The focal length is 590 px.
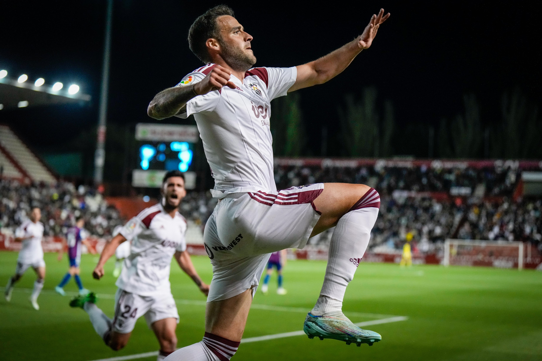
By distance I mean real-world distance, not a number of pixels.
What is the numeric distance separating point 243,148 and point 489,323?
9941mm

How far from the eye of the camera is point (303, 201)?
3.38m

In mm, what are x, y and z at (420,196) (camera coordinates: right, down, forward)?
(11483, 1207, 45531)

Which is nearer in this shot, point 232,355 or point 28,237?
point 232,355

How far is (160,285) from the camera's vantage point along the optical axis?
716cm

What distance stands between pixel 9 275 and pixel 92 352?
12.9 meters

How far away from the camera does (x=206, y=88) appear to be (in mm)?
3094

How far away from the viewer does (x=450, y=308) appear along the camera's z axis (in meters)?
14.3

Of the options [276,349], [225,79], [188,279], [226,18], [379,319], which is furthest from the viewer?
[188,279]

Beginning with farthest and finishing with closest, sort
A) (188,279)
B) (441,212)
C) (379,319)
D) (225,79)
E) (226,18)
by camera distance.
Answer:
1. (441,212)
2. (188,279)
3. (379,319)
4. (226,18)
5. (225,79)

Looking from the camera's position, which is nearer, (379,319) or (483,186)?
(379,319)

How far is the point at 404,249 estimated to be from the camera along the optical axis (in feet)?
111

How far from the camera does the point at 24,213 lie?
35188mm

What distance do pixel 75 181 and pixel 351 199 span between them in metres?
46.5

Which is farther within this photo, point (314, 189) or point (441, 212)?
point (441, 212)

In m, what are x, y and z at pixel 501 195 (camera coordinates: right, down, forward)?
(17.23, 1.16, 44.25)

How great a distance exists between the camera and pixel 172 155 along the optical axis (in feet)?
92.8

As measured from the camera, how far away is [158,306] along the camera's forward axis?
6957 mm

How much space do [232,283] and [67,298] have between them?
11.7 metres

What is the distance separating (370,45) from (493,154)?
5430 centimetres

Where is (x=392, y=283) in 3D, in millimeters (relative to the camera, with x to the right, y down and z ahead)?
(4388, 3719, 21344)

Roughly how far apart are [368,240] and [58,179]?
48738mm

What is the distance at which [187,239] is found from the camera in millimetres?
40594
